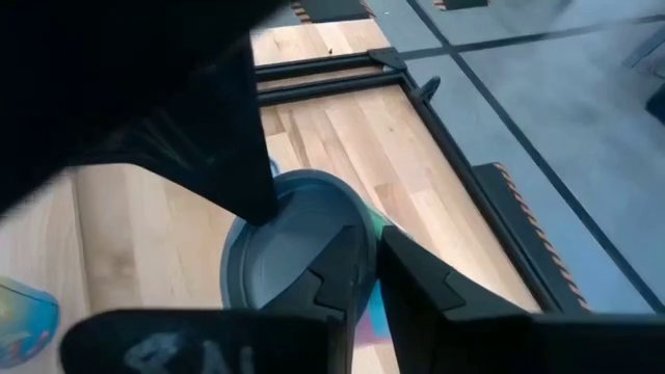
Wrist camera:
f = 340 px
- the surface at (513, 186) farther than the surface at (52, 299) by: 1362 mm
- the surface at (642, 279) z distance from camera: 1549 mm
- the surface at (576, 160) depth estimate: 1868 mm
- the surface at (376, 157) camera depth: 542 mm
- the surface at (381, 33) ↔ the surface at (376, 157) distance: 317 mm
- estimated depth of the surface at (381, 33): 702 mm
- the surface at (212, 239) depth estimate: 429 mm
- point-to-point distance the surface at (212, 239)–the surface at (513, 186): 1647 mm
